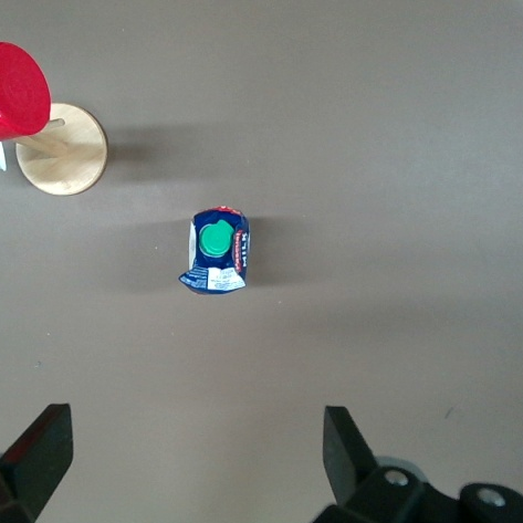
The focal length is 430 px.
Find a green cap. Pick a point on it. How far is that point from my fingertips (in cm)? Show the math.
Where the fingertips would meet: at (197, 432), depth: about 16.4 cm
Green cap: at (215, 237), depth: about 41.9 cm
Ahead = object depth - fingertip depth = 41.9 - 16.4 = 25.5 cm
Right of the fingertips: about 0.1 cm
Down from the fingertips: about -9.4 cm
Straight-line distance = sqrt(ahead^2 + right^2 + down^2) = sqrt(25.5^2 + 0.1^2 + (-9.4)^2) = 27.2 cm
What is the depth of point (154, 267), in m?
0.618
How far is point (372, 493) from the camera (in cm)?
9.8
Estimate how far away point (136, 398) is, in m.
0.644
